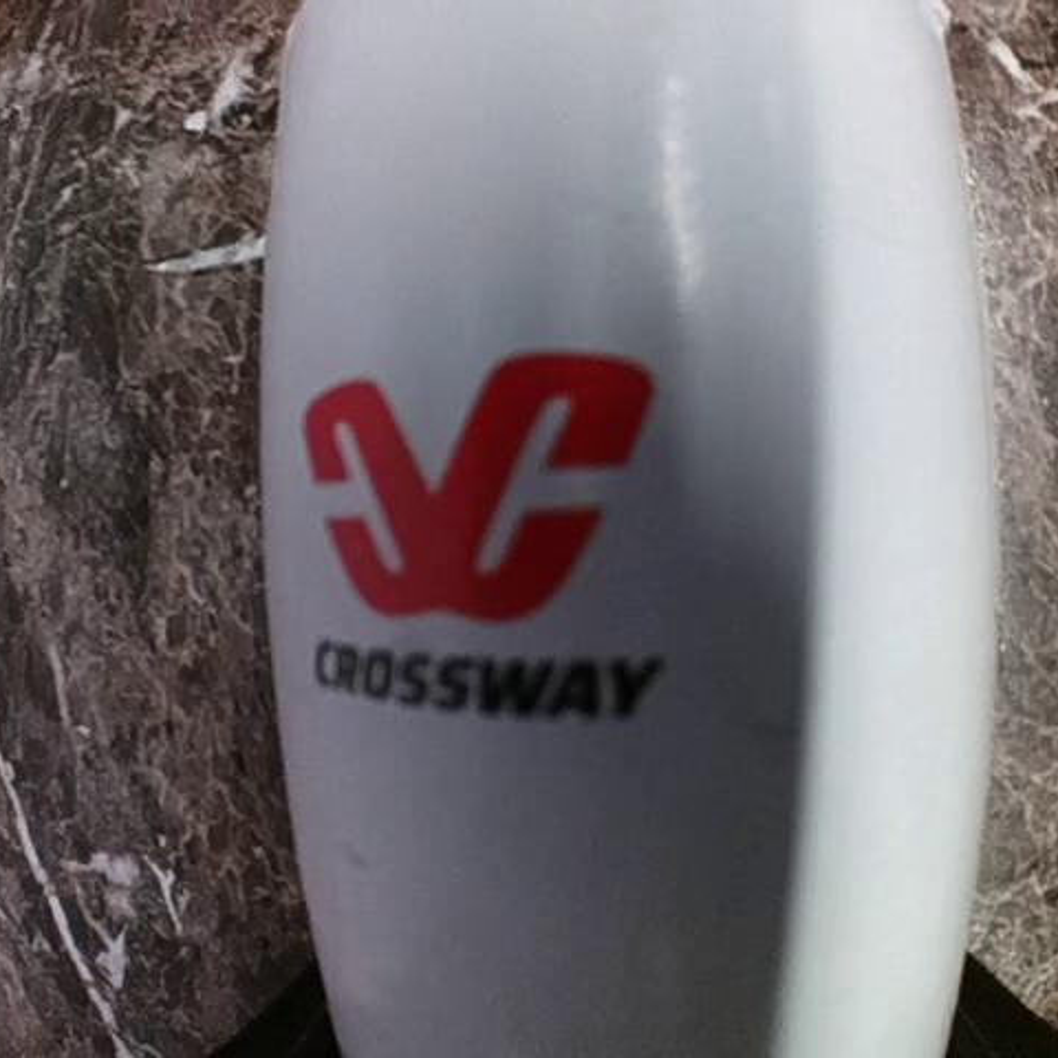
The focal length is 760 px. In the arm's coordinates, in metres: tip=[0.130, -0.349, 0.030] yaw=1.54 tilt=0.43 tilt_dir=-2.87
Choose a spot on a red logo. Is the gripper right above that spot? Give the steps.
Red logo: at (437, 527)
Where the gripper would land: (654, 878)
Offset right in the picture ≈ -0.007 m
Offset up in the picture ≈ 0.055 m
Picture right, in the arm's axes = (cos(yaw), sin(yaw)) = (cos(1.54), sin(1.54)) = (0.031, 1.000)
Picture up, in the arm's axes = (-sin(yaw), cos(yaw)) = (-1.000, 0.031)
Move = offset right * picture right + offset up * picture up = -0.007 * (0.031, 1.000) + 0.055 * (-1.000, 0.031) = (-0.055, -0.005) m
Goal = tip + move = (0.130, -0.349) + (-0.055, -0.005) = (0.075, -0.354) m
Length of the move = sqrt((-0.055)^2 + (-0.005)^2) = 0.055 m
Lined up (within 0.02 m)? 0.055 >= 0.02, so no
